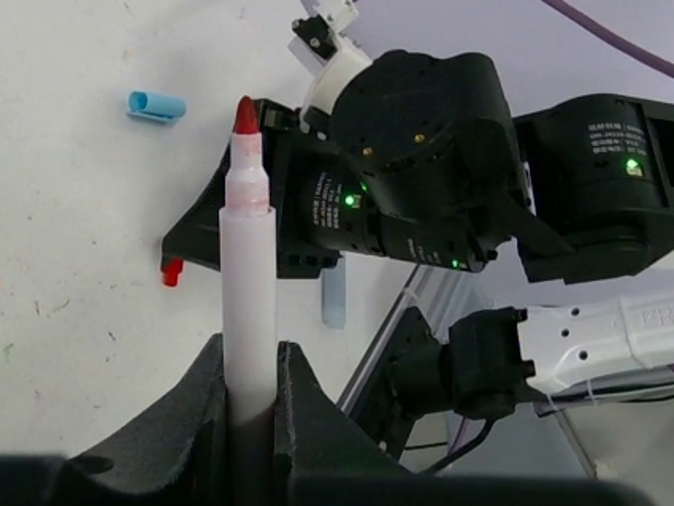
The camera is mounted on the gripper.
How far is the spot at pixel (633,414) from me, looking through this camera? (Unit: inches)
39.0 in from the camera.
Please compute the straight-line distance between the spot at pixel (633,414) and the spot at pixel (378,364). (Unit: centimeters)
Somewhere around 58.9 cm.
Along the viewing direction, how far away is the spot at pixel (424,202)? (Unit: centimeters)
Close to 27.8 cm.
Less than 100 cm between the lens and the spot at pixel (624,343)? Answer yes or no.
yes
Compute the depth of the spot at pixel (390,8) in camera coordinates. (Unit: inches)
Approximately 28.3 in.
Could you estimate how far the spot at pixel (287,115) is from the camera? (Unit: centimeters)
35.5 cm or so.
